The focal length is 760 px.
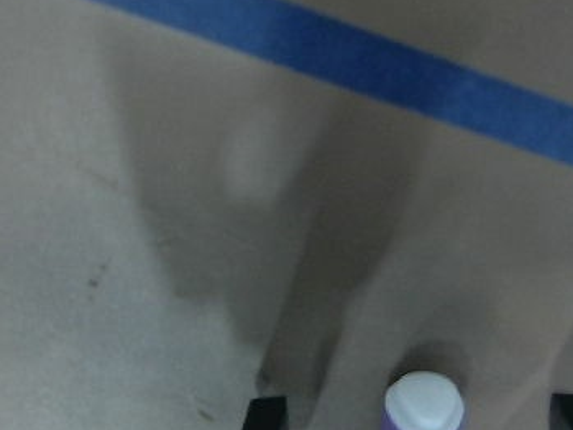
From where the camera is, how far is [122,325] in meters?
0.147

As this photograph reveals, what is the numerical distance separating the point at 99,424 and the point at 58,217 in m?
0.052

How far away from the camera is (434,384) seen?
0.147 metres

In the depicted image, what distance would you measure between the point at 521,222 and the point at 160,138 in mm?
63

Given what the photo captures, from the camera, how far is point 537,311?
0.142 m

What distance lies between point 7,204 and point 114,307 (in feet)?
0.089

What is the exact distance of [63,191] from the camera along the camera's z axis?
130 millimetres

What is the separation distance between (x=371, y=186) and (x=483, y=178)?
0.062 feet

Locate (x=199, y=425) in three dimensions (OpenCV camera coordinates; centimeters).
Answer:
(-1.8, 4.3, 16.3)

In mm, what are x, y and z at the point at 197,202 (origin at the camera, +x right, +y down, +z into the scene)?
(-15, -2, 131)

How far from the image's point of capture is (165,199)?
131mm

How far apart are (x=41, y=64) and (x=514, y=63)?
2.83 inches

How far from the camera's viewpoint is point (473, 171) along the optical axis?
12.5 centimetres

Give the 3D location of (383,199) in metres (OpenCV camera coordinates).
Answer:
(0.016, -0.003, 0.129)

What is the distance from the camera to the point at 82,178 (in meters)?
0.129

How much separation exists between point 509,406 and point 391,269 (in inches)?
1.76

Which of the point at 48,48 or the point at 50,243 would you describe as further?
the point at 50,243

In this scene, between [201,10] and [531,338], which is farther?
[531,338]

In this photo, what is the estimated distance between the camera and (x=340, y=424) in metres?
0.161

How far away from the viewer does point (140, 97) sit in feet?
0.393
